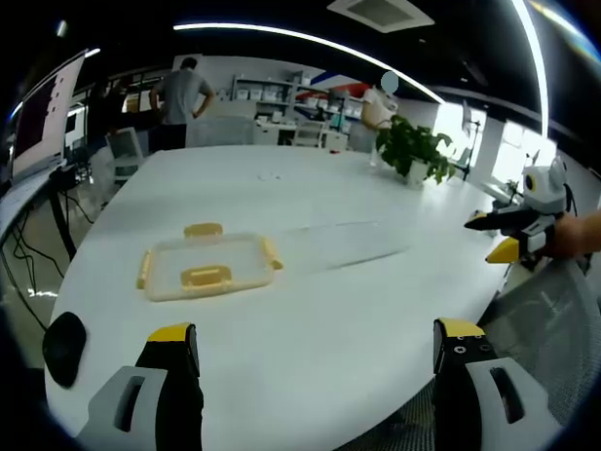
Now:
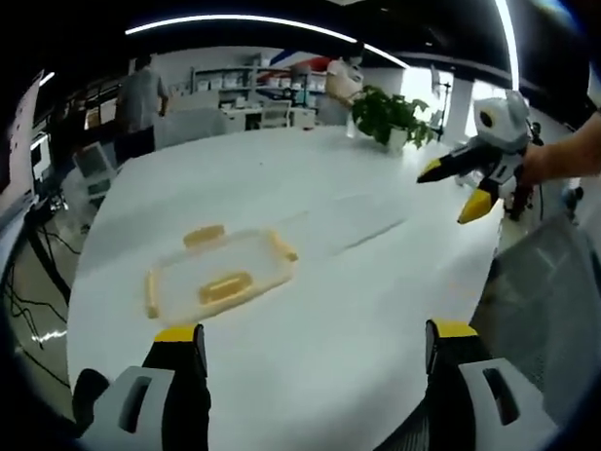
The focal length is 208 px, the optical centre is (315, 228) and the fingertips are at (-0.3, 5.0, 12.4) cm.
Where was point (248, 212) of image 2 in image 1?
[253, 218]
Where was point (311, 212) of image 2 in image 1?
[312, 229]
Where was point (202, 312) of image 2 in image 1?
[182, 293]
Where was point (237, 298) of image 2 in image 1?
[215, 289]
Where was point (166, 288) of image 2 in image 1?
[159, 268]
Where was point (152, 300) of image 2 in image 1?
[143, 274]
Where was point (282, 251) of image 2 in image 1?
[269, 259]
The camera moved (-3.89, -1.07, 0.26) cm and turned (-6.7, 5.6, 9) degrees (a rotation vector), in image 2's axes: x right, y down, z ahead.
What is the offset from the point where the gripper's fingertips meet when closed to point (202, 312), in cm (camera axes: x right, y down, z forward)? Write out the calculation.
Match in image 1: (182, 293)
Lens distortion: too large to triangulate
Depth ≈ 18.2 cm
Right of the camera ≈ -12.0 cm
Down from the camera ≈ 8.8 cm
From the fingertips = (right, down, depth) − fingertips = (-12.0, 8.8, 18.2) − (-0.3, 5.0, 12.4) = (-11.7, 3.8, 5.8) cm
Between the fingers? no
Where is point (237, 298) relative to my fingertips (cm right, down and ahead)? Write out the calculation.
Match in image 1: (215, 289)
Lens distortion: too large to triangulate
Depth ≈ 20.0 cm
Right of the camera ≈ -8.3 cm
Down from the camera ≈ 7.4 cm
From the fingertips = (right, down, depth) − fingertips = (-8.3, 7.4, 20.0) − (-0.3, 5.0, 12.4) = (-8.0, 2.4, 7.6) cm
Between the fingers? no
